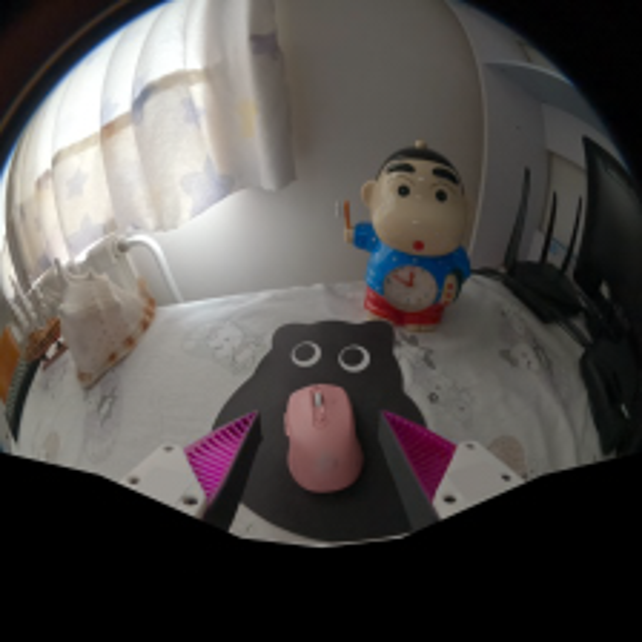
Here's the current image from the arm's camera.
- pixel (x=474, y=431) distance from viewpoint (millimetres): 207
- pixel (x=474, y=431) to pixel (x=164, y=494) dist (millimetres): 269
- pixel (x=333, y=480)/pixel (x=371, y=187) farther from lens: pixel (x=371, y=187)
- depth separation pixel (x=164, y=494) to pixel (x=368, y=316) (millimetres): 284
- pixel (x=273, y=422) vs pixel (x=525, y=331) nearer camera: pixel (x=273, y=422)
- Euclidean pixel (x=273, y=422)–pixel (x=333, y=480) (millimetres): 91
